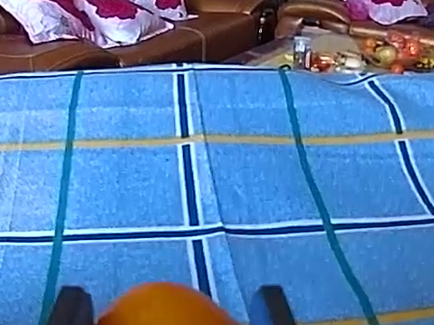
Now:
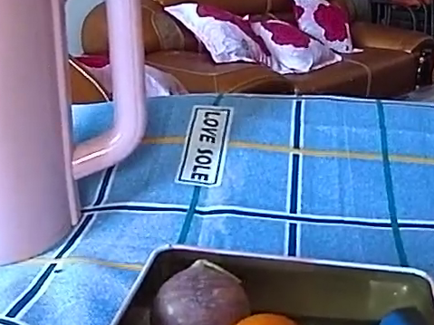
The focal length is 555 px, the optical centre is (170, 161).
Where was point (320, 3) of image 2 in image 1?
out of view
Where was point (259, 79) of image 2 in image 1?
[80, 55]
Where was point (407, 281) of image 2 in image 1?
out of view
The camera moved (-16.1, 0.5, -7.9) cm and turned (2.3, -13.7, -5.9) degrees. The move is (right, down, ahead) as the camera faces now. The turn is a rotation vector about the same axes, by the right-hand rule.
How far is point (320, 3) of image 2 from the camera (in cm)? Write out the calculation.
Match in image 1: out of view, so can't triangulate
Depth by eye ≈ 310.8 cm
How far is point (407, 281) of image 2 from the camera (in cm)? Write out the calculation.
Match in image 1: out of view, so can't triangulate
Depth by eye ≈ 26.3 cm
